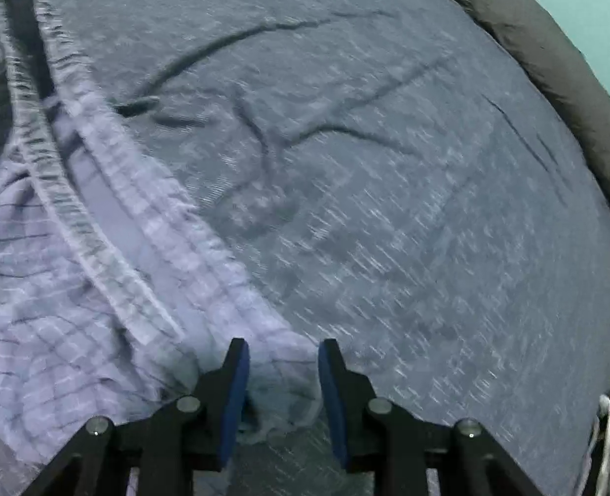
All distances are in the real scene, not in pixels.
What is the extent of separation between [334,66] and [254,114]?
0.10m

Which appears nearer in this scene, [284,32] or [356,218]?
[356,218]

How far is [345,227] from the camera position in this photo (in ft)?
0.60

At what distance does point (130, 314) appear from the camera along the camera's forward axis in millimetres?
107

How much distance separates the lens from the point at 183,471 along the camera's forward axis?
1.96 inches

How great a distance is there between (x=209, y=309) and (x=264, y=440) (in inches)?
2.82

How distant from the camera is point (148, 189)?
0.13 meters

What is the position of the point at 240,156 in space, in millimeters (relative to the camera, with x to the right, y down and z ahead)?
(-38, -55, 175)

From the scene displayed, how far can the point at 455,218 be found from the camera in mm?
218

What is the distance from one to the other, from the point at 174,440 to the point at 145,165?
0.12m

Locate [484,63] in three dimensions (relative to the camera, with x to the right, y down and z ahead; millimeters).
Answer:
(310, -317, 379)

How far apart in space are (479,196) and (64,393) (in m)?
0.32

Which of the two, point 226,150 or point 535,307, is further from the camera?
point 535,307

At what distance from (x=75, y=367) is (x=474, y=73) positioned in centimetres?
52.7

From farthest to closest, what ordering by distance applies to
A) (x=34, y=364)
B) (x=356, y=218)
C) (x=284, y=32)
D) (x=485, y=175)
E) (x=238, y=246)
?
(x=485, y=175) > (x=284, y=32) > (x=356, y=218) > (x=238, y=246) > (x=34, y=364)

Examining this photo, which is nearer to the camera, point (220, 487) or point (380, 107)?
point (220, 487)

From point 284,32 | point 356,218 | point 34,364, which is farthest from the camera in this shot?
point 284,32

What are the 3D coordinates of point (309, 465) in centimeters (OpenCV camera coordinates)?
(0.4, 11.5, 13.1)

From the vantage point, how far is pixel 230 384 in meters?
0.08

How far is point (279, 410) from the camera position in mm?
119

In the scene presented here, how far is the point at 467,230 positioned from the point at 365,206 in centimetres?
9.7

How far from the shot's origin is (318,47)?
22.9 cm

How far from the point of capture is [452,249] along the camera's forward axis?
208 millimetres
